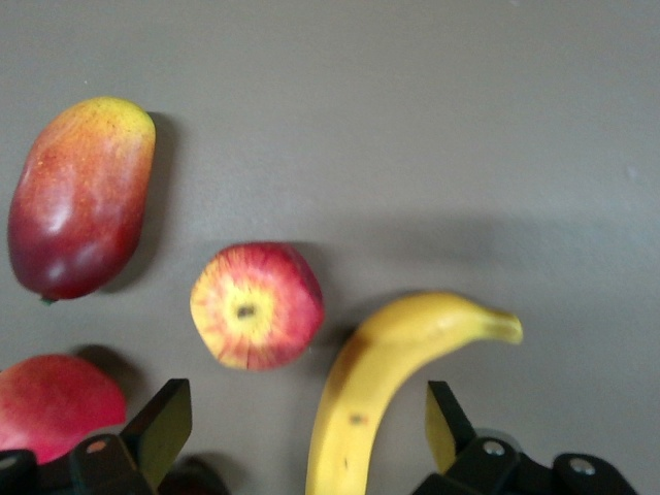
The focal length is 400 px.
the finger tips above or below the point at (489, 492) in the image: Above.
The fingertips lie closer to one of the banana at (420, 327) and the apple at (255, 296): the apple.
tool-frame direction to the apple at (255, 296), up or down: Up.
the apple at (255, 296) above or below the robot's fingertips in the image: Above.
